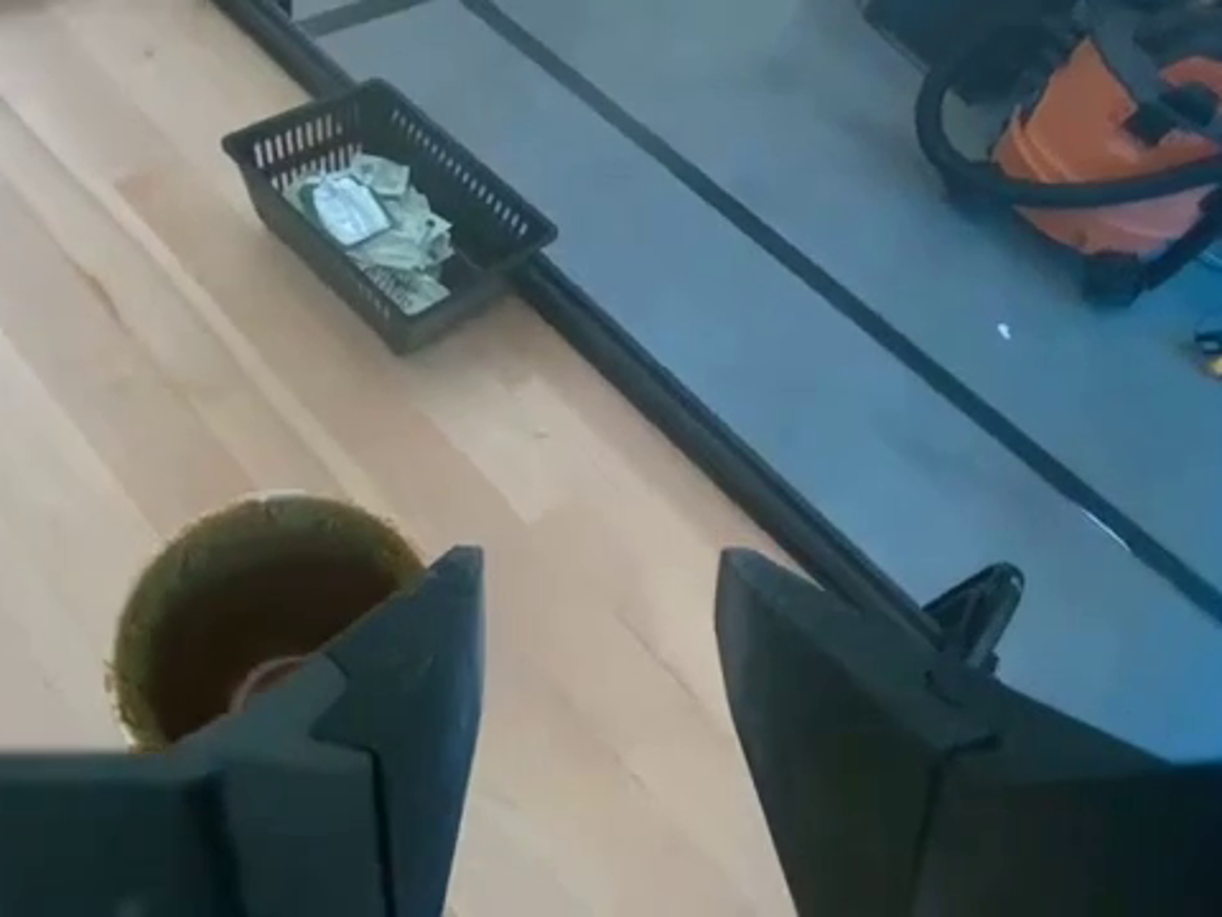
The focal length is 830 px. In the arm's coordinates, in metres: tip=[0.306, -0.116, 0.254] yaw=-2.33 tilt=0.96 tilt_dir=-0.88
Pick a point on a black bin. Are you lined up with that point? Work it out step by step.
Black bin: pixel (309, 141)
Going straight down, the gripper lands at: (439, 867)
Offset right in the picture ≈ -0.103 m
Offset up in the picture ≈ 0.368 m
Picture right, in the arm's axes = (cos(yaw), sin(yaw)) = (cos(-2.33), sin(-2.33)) = (-0.688, -0.725)
Picture up, in the arm's axes = (-sin(yaw), cos(yaw)) = (0.725, -0.688)
Move = offset right * picture right + offset up * picture up = -0.103 * (-0.688, -0.725) + 0.368 * (0.725, -0.688) = (0.338, -0.179) m
Target = tip + move = (0.306, -0.116) + (0.338, -0.179) = (0.644, -0.295) m
Distance to move = sqrt(0.338^2 + (-0.179)^2) = 0.382 m
Lined up (within 0.02 m)? 0.382 >= 0.02, so no
